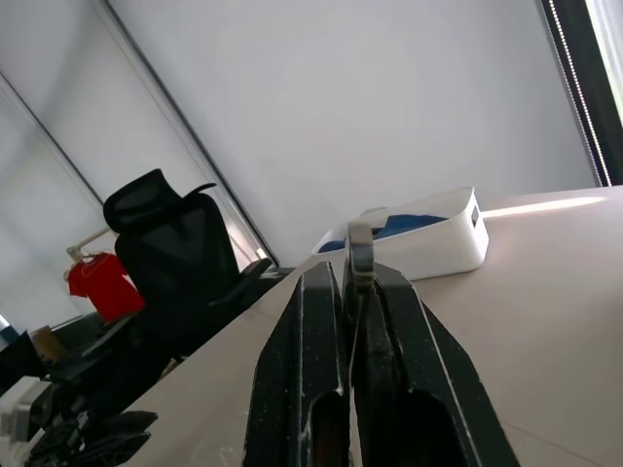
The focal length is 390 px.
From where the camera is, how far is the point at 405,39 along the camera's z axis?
79.4 centimetres

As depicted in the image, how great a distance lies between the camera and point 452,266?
1.648 feet

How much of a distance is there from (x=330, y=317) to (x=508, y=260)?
1.587 ft

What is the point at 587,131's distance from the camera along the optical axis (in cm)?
62.6

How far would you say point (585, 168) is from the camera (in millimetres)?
675

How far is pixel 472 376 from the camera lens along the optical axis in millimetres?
61

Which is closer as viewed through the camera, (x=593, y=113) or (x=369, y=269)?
(x=369, y=269)

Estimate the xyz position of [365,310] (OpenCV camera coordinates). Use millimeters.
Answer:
(11, 14, 70)

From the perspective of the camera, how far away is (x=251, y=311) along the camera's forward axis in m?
0.795

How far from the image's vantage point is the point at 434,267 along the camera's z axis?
0.516 m

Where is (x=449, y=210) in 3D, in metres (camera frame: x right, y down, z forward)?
(0.199, -0.033, 0.540)

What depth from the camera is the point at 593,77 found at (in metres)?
0.589

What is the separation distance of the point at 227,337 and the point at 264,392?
0.739m

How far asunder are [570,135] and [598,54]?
13.7cm

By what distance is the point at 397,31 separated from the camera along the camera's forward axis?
2.613 ft

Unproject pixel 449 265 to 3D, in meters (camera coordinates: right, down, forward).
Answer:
(0.186, 0.041, 0.503)

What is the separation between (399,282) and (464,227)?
42.2cm

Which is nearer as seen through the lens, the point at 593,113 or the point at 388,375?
the point at 388,375

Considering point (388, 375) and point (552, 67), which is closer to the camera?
point (388, 375)

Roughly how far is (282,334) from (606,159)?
29.21 inches

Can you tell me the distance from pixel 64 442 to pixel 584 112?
82.8 cm
